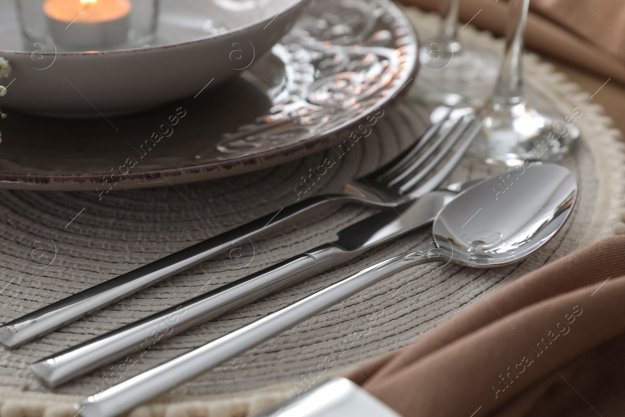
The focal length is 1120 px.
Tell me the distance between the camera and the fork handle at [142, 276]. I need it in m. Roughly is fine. About 0.37 m from the camera.
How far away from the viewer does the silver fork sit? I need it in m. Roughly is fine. That's 0.42 m.
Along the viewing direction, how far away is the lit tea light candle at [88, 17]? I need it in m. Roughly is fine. The lit tea light candle at [88, 17] sits about 0.48 m away.
